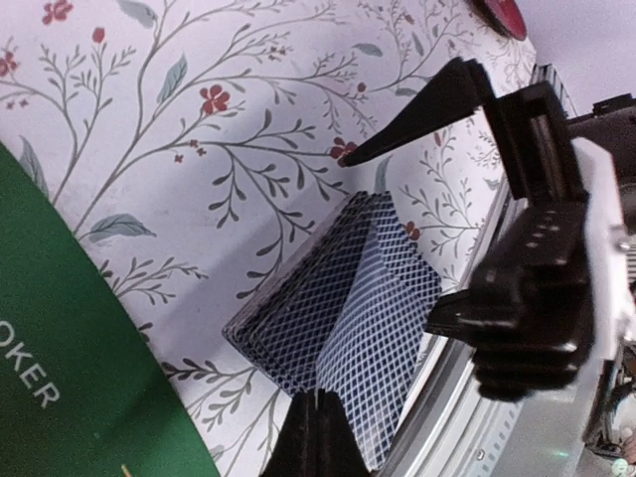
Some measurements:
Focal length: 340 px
Q: does the top card at (383, 348) sit closer to the lens than the point at (258, 50) does
Write 1 for yes and 0 for no.
A: 1
Q: Seen from the camera, which is farther off, the point at (358, 227) or the point at (325, 134)? Tell me briefly.
A: The point at (325, 134) is further away.
Q: Guess how far the point at (31, 333) is from the lens. Tell me briefly.
A: About 9.2 centimetres.
